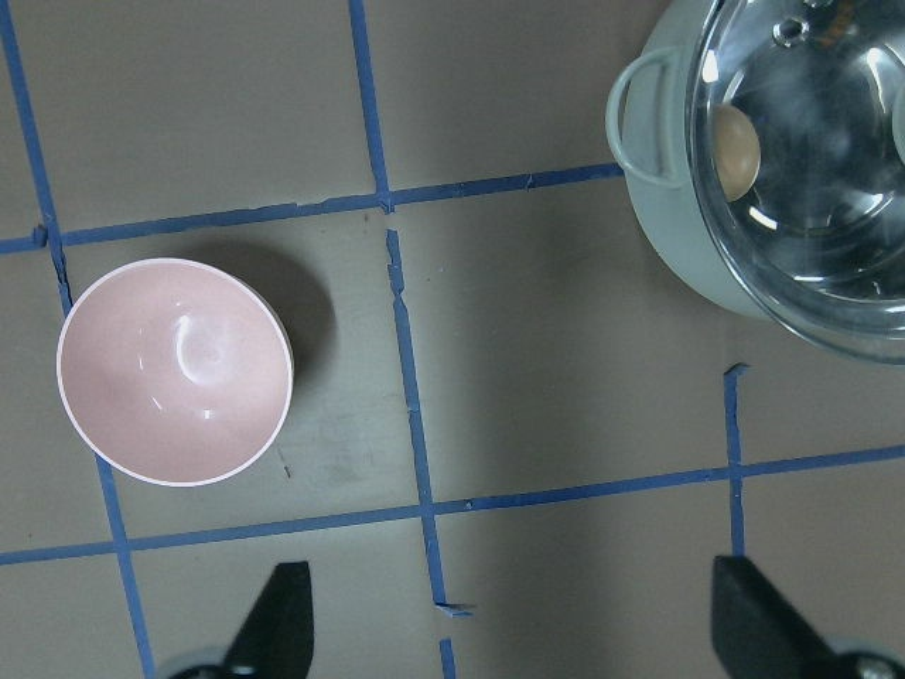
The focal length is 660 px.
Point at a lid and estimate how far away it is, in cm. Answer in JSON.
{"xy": [796, 112], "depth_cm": 42.3}
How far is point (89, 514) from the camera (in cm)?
50.6
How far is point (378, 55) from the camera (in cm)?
45.0
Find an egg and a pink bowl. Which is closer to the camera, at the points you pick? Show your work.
Egg: pixel (737, 144), depth ~ 38.7 cm
Pink bowl: pixel (174, 357), depth ~ 47.1 cm
Depths: 38.7 < 47.1
Closer: egg
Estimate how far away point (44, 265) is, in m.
0.473
